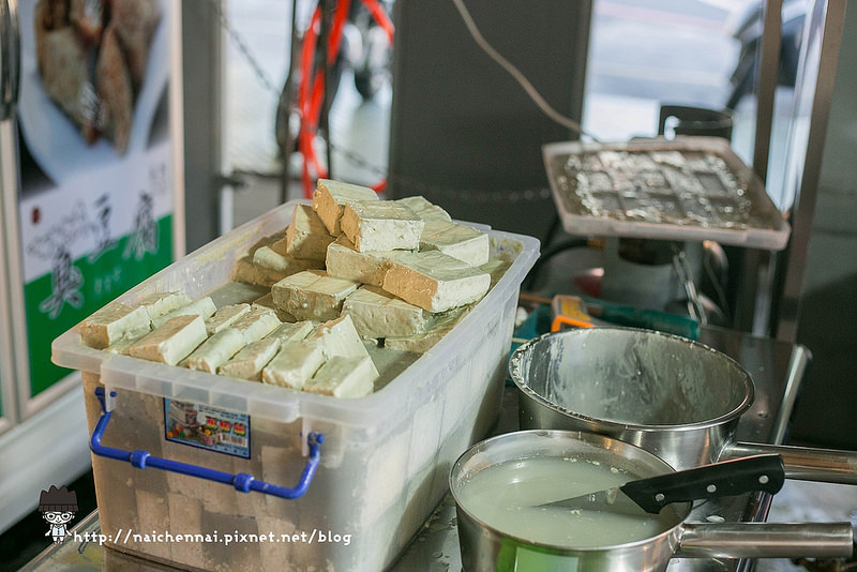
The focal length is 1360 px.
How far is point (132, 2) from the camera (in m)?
2.505
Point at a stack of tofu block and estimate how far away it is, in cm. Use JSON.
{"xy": [319, 298], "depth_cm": 131.8}
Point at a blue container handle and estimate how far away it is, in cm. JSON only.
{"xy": [203, 471], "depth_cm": 116.6}
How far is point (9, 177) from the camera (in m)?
2.201
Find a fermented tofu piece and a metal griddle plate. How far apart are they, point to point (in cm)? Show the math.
Fermented tofu piece: pixel (434, 280), depth ≈ 127.9 cm
Metal griddle plate: pixel (662, 193), depth ≈ 202.0 cm
Offset across the image ≈ 36.6 cm
Depth offset = 202.0 − 127.9 = 74.1 cm
Total distance = √(offset across the image² + depth offset²) = √(36.6² + 74.1²) = 82.6 cm
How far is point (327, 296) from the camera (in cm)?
131.2
